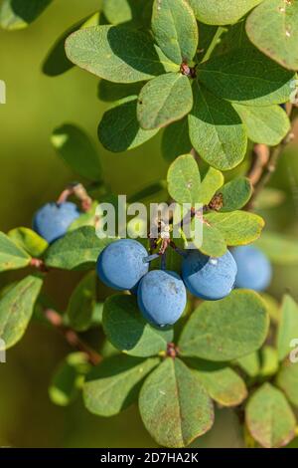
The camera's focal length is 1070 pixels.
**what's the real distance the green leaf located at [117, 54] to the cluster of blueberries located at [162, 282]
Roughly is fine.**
Best guess: 4 cm.

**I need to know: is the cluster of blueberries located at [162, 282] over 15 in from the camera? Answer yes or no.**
no

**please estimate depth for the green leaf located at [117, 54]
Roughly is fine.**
Looks like 16 cm.

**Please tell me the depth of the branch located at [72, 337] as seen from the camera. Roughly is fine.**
Roughly 22 cm.

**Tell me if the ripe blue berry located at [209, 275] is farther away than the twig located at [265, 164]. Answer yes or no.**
no

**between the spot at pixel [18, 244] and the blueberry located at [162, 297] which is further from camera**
My answer is the spot at pixel [18, 244].

